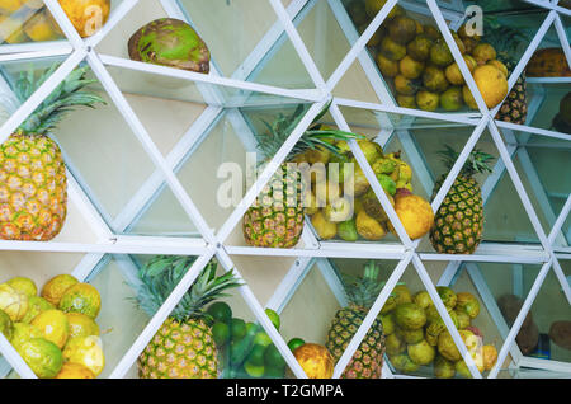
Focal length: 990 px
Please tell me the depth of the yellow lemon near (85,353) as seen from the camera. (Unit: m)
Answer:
1.69 m
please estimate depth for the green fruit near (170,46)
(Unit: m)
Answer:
1.82 m
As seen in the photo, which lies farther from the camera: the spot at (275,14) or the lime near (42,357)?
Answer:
The spot at (275,14)
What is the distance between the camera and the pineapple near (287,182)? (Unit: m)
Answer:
1.95 m
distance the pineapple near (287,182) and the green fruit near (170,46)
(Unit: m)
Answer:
0.35 m
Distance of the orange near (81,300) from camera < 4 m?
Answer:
Yes
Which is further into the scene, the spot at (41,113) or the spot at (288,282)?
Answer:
The spot at (288,282)
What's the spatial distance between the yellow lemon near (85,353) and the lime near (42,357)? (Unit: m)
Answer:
0.10 m
